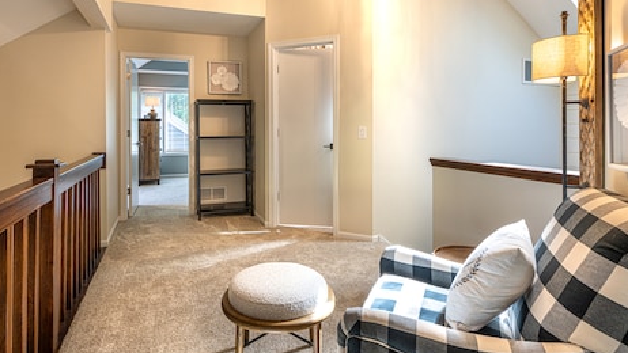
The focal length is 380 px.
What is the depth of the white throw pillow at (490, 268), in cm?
119.8
